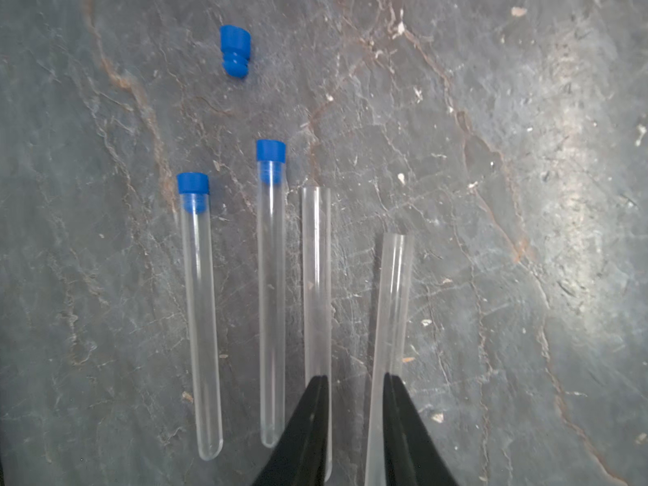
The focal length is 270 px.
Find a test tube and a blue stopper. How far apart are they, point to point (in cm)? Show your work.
Test tube: at (192, 182), depth ≈ 15.6 cm
Blue stopper: at (236, 39), depth ≈ 14.8 cm
Difference in the image plane ≈ 7.7 cm
Depth difference = 15.6 - 14.8 = 0.8 cm
Total distance = √(difference in the image plane² + depth difference²) = √(7.7² + 0.8²) = 7.7 cm
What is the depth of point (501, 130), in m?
0.130
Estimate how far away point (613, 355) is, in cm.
12.2
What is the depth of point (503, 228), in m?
0.131
